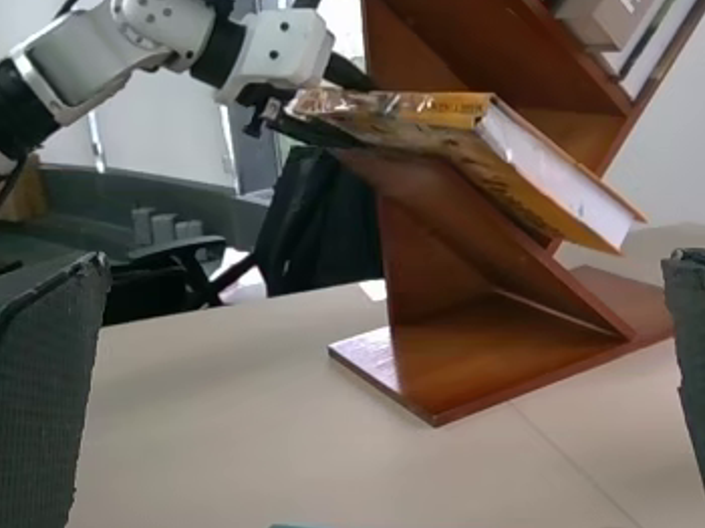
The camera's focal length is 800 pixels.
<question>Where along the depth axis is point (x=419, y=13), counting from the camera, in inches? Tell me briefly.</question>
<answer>From the viewpoint of this photo, point (x=419, y=13) is 20.3in away.</answer>
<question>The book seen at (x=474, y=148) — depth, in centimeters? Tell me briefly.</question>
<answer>The book seen at (x=474, y=148) has a depth from the camera of 40.2cm.</answer>
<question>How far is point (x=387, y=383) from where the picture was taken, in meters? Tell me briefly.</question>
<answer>The distance from the camera to point (x=387, y=383) is 0.513m.</answer>
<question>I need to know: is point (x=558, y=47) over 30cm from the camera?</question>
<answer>yes</answer>
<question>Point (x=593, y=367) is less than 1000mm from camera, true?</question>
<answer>yes</answer>
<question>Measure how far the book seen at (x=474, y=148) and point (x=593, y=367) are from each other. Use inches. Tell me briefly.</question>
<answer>distance from the book seen at (x=474, y=148) to point (x=593, y=367) is roughly 7.2in</answer>
